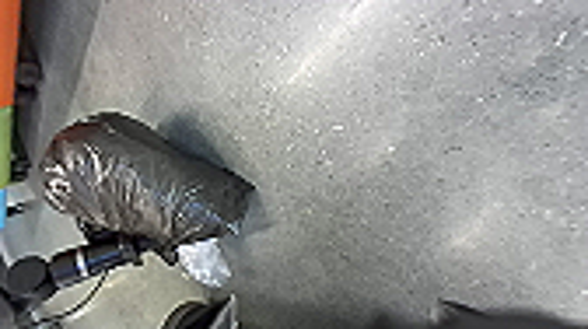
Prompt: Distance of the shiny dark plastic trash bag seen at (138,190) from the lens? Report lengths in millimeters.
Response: Approximately 454 mm.

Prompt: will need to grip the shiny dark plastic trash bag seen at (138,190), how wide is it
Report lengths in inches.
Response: Approximately 5.8 in.

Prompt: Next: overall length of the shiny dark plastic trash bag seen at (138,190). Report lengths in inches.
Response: Approximately 11.5 in.

